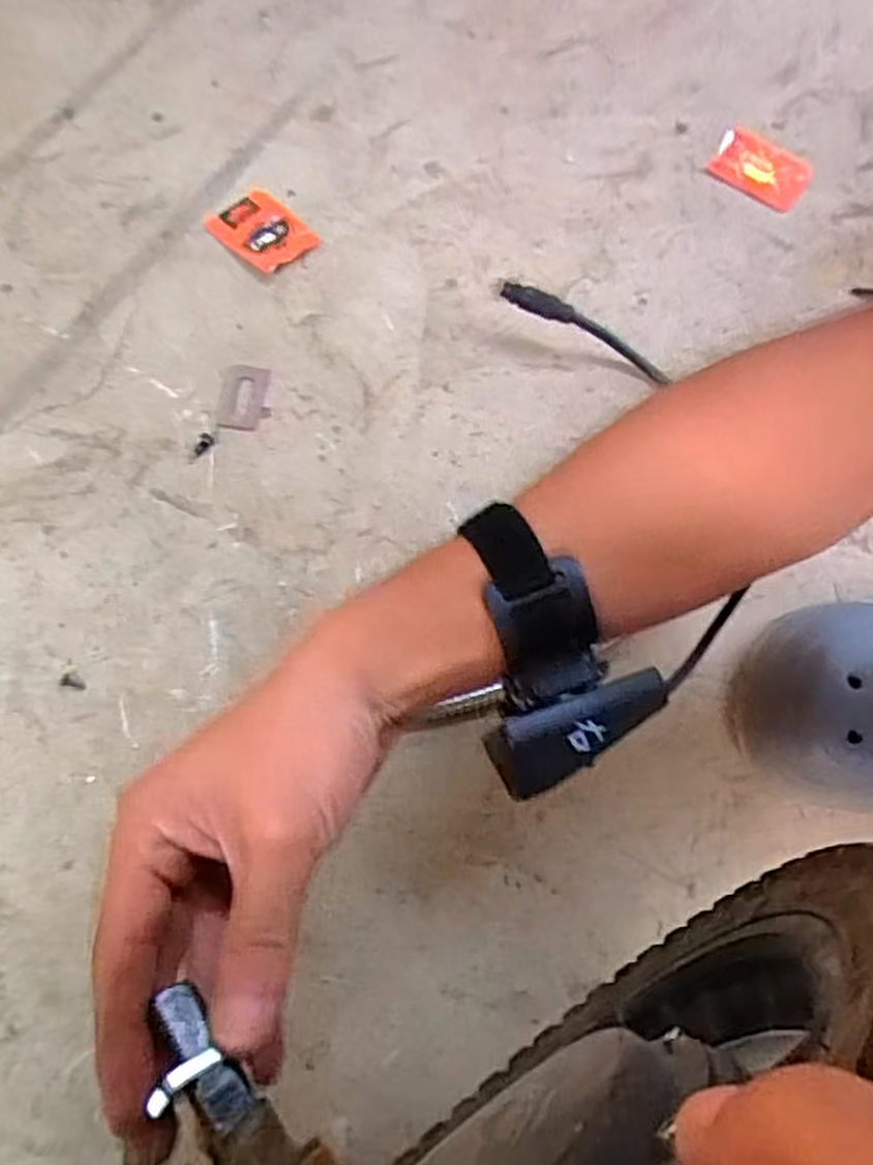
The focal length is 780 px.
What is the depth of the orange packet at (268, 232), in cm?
54.6
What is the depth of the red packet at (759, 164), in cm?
58.7
